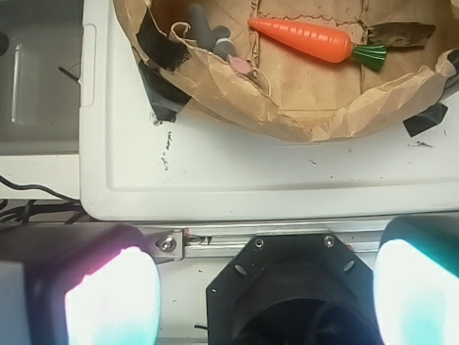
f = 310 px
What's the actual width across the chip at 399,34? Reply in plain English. The physical width of the chip at 399,34 comes out to 2.2 cm.
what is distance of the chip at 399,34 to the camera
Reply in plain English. The distance between the lens and the chip at 399,34 is 27.5 cm.
